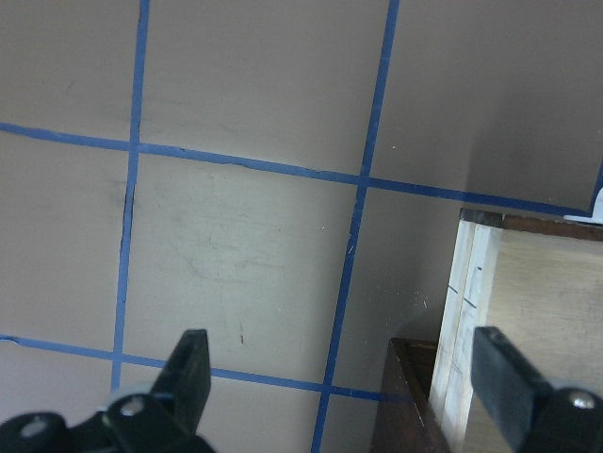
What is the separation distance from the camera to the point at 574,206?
45.4 cm

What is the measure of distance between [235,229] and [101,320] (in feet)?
0.605

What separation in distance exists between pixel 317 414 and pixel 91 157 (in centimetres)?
37.3

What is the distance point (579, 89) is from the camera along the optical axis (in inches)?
17.08

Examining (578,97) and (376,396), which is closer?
(578,97)

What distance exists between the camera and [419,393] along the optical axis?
0.374 meters

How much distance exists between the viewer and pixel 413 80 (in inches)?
17.18

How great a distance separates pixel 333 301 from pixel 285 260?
6.9 centimetres

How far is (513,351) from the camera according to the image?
0.402ft

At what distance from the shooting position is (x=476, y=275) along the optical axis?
0.307 metres

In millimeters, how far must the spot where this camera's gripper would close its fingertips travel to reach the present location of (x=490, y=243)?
178

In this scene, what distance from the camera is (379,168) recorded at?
452 mm

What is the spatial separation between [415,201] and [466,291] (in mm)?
155

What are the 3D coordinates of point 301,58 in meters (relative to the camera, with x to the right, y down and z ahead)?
(-0.007, -0.164, 0.435)

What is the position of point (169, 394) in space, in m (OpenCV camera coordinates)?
(-0.034, 0.042, 0.108)

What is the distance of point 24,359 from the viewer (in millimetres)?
500

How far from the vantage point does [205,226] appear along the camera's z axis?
46.7 cm

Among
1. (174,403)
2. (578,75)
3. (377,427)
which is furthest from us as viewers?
(377,427)

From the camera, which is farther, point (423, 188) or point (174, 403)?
point (423, 188)

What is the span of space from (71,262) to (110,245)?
0.049 meters

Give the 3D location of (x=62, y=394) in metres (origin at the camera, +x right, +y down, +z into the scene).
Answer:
(-0.284, 0.194, 0.506)

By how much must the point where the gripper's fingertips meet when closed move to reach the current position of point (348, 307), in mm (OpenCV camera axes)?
(31, 50, 320)

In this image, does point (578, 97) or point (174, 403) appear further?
point (578, 97)

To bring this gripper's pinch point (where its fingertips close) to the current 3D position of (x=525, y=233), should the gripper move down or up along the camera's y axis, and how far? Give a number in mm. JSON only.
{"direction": "up", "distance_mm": 33}

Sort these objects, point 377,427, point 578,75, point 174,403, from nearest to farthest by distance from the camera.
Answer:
point 174,403, point 578,75, point 377,427

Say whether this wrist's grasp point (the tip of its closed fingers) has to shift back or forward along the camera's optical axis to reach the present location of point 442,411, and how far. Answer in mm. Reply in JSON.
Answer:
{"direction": "forward", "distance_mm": 180}

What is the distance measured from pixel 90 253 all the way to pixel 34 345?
0.432ft
